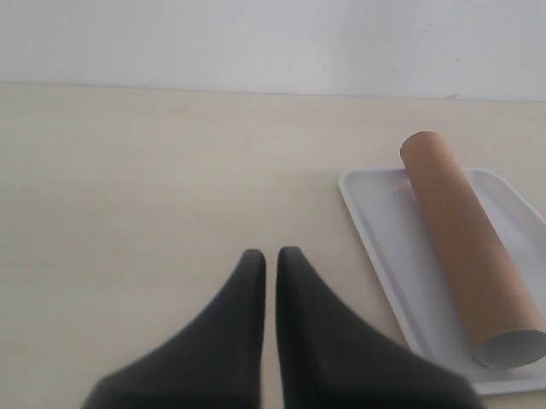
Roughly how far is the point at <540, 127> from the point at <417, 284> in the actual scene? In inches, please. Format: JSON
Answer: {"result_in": 17.0}
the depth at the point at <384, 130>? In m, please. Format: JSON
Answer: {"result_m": 0.594}
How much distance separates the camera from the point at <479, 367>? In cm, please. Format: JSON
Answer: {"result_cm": 29.6}
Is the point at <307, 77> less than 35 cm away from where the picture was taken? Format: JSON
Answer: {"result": false}
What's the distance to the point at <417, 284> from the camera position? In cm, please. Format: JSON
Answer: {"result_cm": 35.6}
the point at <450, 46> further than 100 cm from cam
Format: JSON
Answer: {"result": false}
